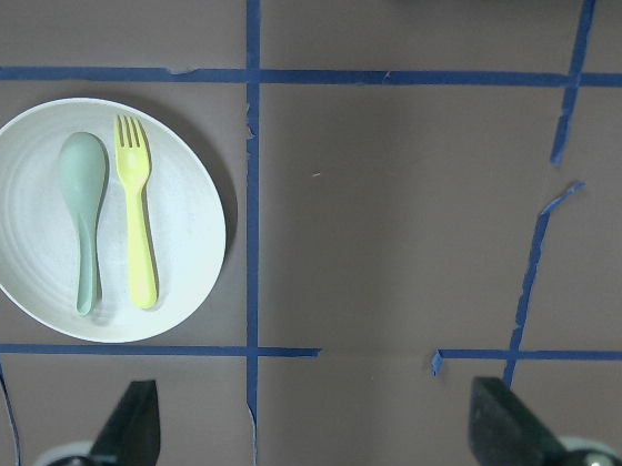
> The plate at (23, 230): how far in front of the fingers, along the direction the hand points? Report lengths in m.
Estimated 0.270 m.
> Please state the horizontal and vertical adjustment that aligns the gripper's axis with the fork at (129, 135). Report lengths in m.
To center the fork at (129, 135) on the tool axis, the gripper moves 0.128 m left and 0.085 m up.
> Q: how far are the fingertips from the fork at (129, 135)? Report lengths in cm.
The fingertips are 29.6 cm from the fork at (129, 135).
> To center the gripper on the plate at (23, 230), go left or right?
Hmm, left.
